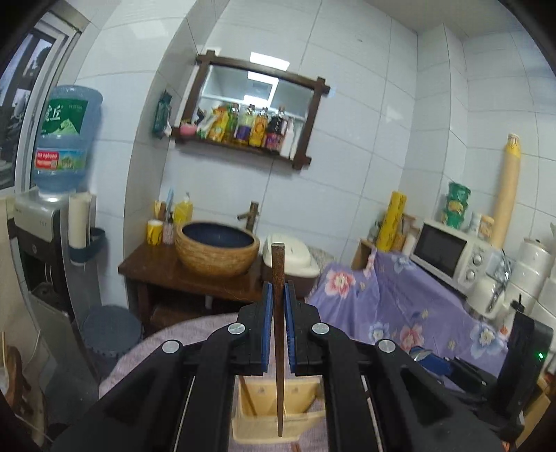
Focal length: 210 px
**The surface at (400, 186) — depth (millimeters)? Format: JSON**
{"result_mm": 1269}

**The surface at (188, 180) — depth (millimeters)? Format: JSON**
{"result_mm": 1054}

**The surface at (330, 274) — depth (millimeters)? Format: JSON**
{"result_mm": 899}

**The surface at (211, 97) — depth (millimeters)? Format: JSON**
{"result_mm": 943}

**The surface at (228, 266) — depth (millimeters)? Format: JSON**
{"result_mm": 794}

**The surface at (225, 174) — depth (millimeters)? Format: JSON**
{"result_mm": 1085}

